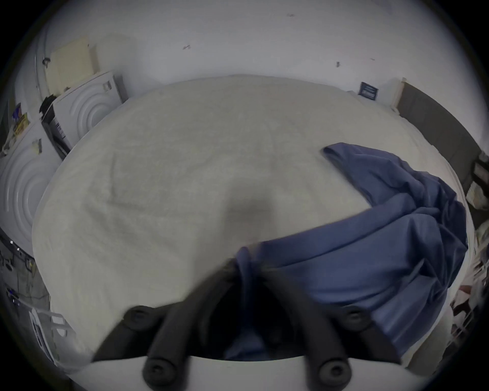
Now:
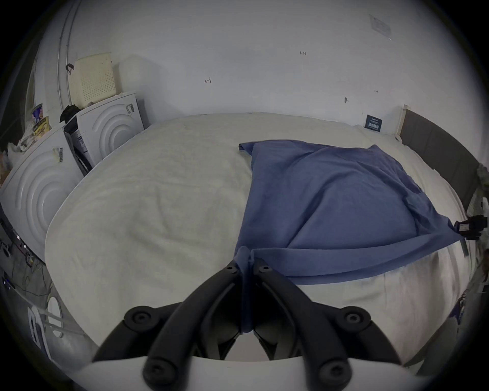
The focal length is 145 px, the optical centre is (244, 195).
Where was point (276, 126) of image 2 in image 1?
[257, 84]
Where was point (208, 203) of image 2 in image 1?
[158, 158]
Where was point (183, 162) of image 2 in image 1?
[146, 123]
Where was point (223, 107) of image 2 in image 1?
[204, 72]
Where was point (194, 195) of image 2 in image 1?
[147, 152]
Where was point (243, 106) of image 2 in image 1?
[225, 69]
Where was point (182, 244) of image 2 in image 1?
[123, 205]
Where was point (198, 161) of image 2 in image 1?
[160, 120]
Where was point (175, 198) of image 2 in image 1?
[128, 159]
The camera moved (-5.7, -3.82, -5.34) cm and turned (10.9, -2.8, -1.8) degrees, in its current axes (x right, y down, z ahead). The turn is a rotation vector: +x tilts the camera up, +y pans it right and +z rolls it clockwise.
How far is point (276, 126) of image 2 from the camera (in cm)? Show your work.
Same point in image 1: (257, 84)
Lens distortion: too large to triangulate
Depth: about 58.7 cm
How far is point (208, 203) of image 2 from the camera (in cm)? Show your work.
Same point in image 1: (158, 158)
Lens distortion: too large to triangulate
Depth: about 26.4 cm
